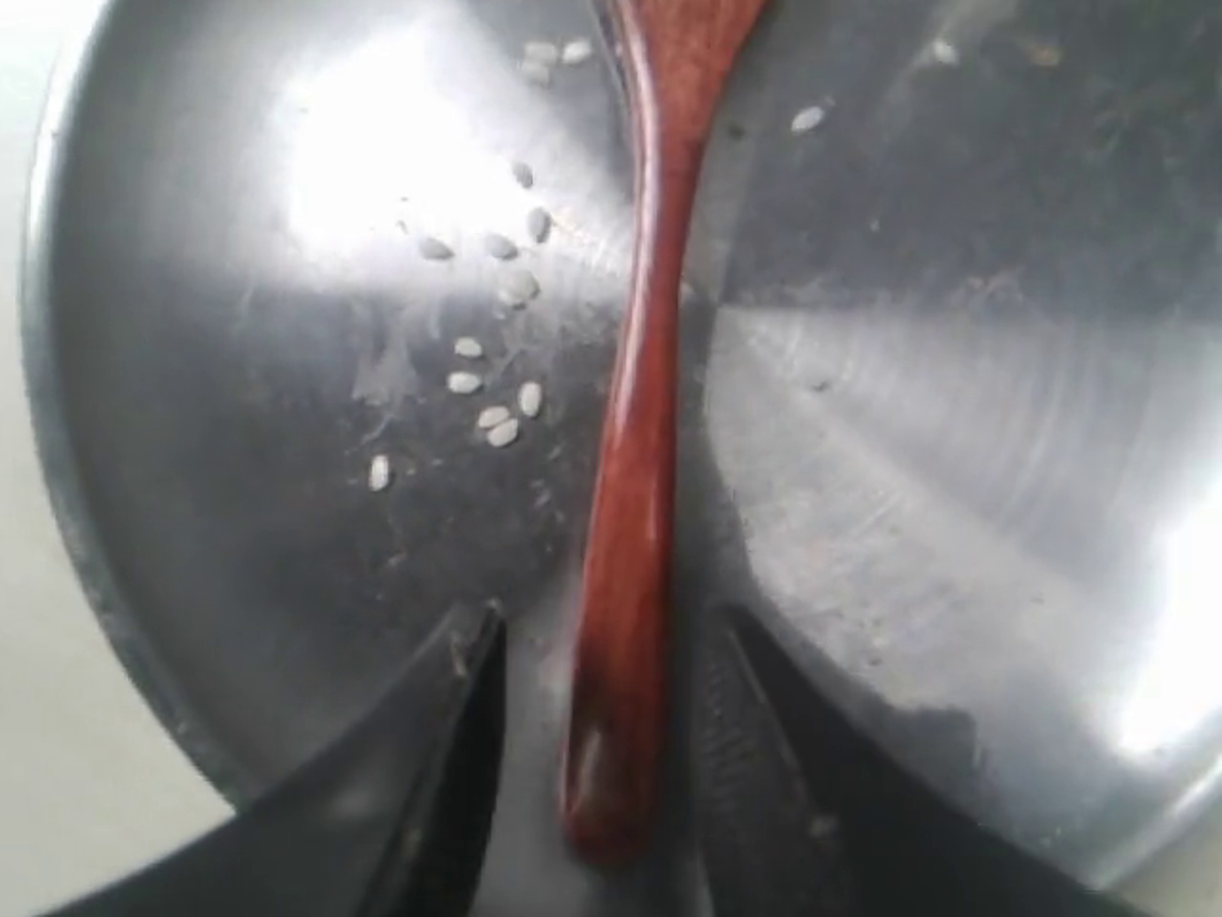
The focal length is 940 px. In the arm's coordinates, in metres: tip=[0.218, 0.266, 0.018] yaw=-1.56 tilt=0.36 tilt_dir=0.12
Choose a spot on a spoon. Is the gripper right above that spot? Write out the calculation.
Spoon: pixel (680, 42)
Where the gripper would land: (606, 648)
Offset right in the image ≈ 0.009 m
Offset up in the image ≈ 0.088 m
Image right, in the arm's axes = (cos(yaw), sin(yaw)) = (cos(-1.56), sin(-1.56)) = (0.011, -1.000)
Image up, in the arm's axes = (-sin(yaw), cos(yaw)) = (1.000, 0.011)
Move = offset right × image right + offset up × image up = 0.009 × (0.011, -1.000) + 0.088 × (1.000, 0.011) = (0.088, -0.008) m
Goal = tip + move = (0.218, 0.266) + (0.088, -0.008) = (0.306, 0.258) m
Length of the move = √(0.088² + (-0.008)²) = 0.088 m
Lined up (within 0.02 m)? 0.088 ≥ 0.02, so no
